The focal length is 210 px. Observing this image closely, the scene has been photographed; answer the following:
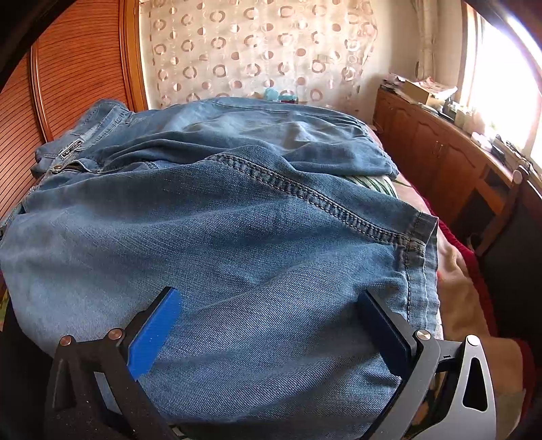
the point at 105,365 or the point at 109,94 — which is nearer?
the point at 105,365

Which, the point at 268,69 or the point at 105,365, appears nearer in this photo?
the point at 105,365

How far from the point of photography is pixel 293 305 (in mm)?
110

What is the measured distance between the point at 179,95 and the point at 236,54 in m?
0.730

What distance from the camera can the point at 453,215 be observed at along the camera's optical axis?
878mm

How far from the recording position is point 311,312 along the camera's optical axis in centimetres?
10.9

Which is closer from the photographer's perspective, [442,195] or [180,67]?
[442,195]

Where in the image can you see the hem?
(423, 257)

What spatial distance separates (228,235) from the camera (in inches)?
5.02

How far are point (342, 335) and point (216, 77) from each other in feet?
7.379

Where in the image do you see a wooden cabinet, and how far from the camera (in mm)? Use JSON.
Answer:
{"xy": [440, 149], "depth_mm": 928}

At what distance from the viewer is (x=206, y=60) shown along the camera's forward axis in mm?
1495

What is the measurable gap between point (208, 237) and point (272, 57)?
210.9 cm

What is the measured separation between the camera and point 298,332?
10.5 centimetres

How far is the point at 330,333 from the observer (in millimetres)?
106

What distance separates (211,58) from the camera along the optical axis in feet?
4.874

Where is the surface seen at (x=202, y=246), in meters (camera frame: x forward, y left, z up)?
(0.126, 0.040, -0.008)

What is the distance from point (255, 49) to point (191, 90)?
76.4 centimetres

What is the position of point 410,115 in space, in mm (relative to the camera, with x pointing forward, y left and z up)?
(1178, -1072, 897)
